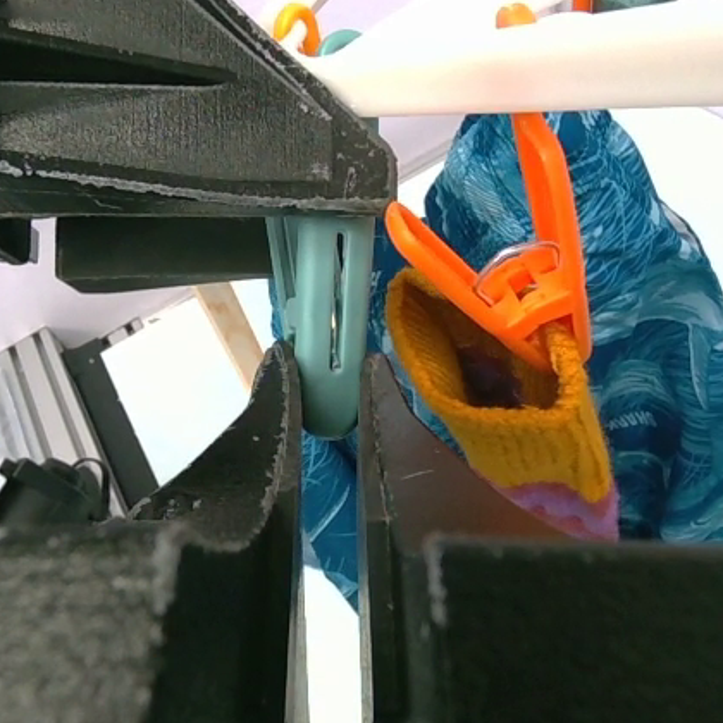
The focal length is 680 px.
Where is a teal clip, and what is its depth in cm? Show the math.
Pixel: (319, 252)
Opposite edges: (321, 216), (321, 436)
Size in pixels = 436 - 216 = 220 px
Actual size ≈ 4.9 cm
Distance from the camera = focal length · actual size / size in pixels = 680 · 4.9 / 220 = 15.1 cm
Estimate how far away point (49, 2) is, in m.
0.139
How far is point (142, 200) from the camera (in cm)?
15.1
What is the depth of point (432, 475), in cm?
9.3
